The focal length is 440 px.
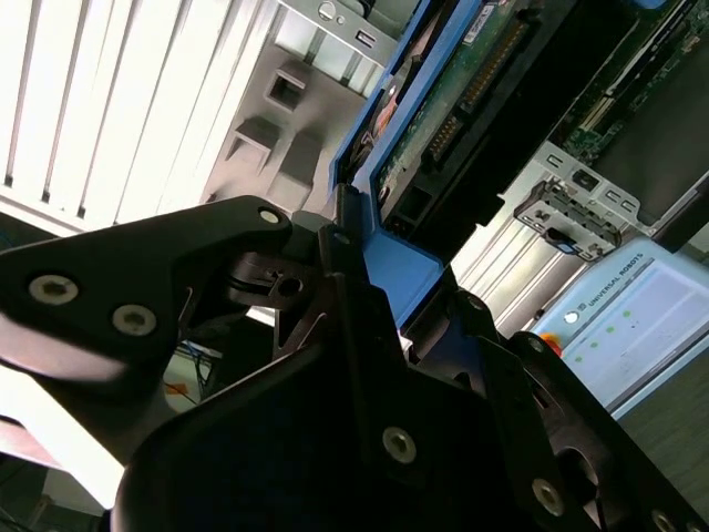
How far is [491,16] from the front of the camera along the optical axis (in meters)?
0.125

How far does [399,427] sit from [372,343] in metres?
0.018

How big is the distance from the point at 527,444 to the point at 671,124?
0.409 m

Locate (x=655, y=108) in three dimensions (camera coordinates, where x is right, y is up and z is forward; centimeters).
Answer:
(28.1, 14.5, 40.4)

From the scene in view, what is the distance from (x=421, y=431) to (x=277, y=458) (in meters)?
0.023

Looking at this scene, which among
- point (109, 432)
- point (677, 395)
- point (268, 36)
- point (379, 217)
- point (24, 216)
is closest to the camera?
point (109, 432)

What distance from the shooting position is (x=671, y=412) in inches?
73.59

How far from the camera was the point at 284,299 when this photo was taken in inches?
4.38

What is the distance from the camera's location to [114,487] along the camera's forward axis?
2.48 inches

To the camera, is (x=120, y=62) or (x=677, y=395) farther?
(x=677, y=395)

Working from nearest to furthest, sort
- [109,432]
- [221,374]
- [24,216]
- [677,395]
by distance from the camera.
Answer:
[109,432] < [24,216] < [221,374] < [677,395]

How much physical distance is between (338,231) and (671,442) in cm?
249.1

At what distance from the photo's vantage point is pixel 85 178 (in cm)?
48.3

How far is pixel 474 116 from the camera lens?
0.398ft

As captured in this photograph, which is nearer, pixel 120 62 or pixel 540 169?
pixel 120 62

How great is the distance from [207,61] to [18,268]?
415mm

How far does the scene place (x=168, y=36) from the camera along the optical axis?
0.411m

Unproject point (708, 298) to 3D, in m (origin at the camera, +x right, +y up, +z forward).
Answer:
(0.425, -0.042, 0.519)

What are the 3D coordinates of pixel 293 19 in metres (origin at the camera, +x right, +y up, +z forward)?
(-0.056, 0.225, 0.402)

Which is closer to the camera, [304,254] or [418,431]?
[418,431]

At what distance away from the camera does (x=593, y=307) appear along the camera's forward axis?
1.688ft

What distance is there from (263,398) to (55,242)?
0.146 ft

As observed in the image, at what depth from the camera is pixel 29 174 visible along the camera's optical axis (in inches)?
18.95
